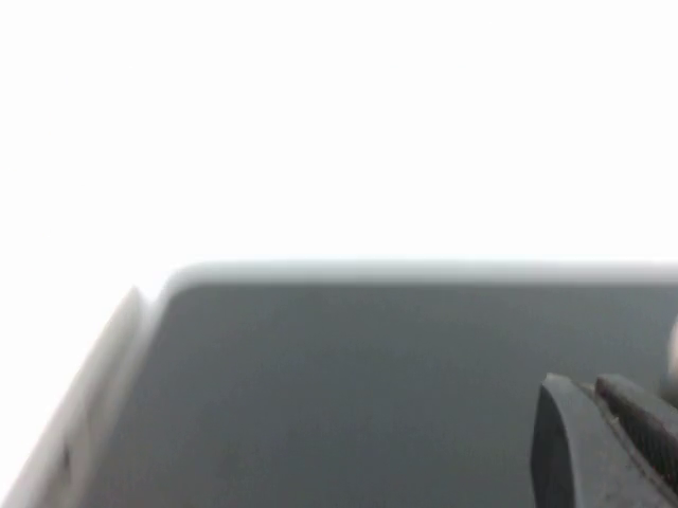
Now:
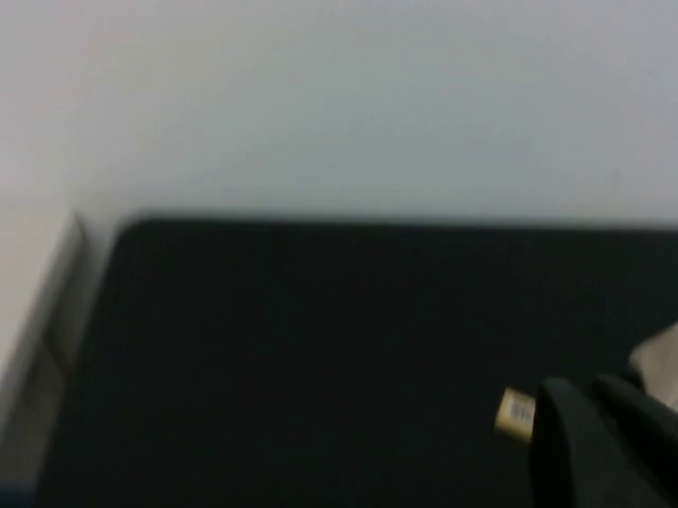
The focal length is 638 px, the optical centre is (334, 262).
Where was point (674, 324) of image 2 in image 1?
out of view
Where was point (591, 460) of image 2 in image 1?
on the gripper
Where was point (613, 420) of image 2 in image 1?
on the gripper
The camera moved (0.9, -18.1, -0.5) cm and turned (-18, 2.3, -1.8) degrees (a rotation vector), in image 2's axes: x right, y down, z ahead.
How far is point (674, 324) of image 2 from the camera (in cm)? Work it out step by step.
Match in image 1: out of view, so can't triangulate
Depth by eye ≈ 53.9 cm
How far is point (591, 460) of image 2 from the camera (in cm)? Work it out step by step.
Match in image 1: it moves with the camera, so can't triangulate
Depth by eye ≈ 8.2 cm
